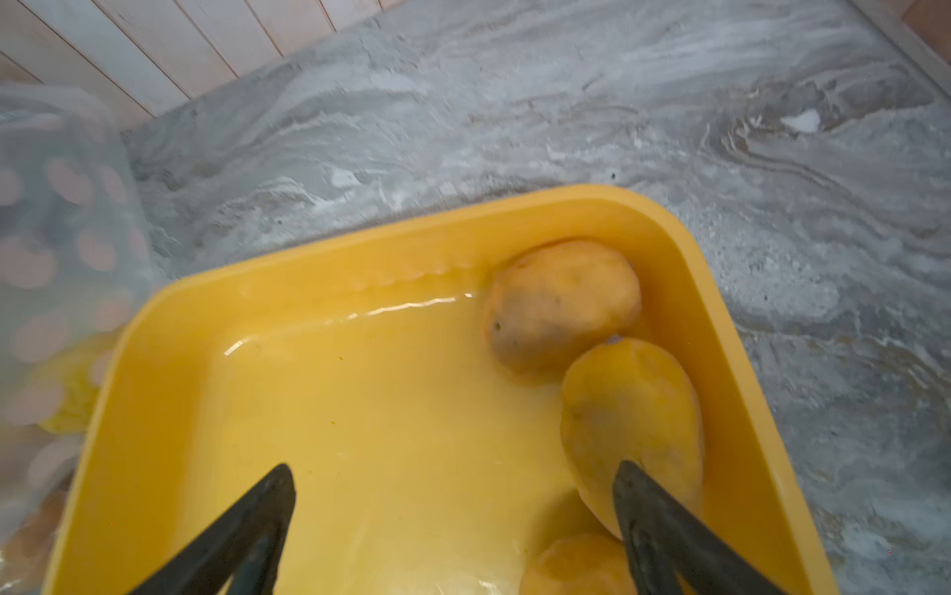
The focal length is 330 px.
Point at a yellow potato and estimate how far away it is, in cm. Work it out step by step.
Location: (629, 397)
Edges: (567, 458), (698, 403)
Size in pixels = √((698 − 567)² + (458 − 403)²) = 142 px
Physical size ≈ 6.1 cm
Depth = focal length × physical size ÷ size in pixels = 330 × 6.1 ÷ 142 = 14.2 cm
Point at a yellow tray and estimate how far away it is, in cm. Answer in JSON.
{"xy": [312, 356], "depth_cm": 26.5}
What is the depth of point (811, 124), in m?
0.23
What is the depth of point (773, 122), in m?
0.24
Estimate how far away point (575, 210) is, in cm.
18.1
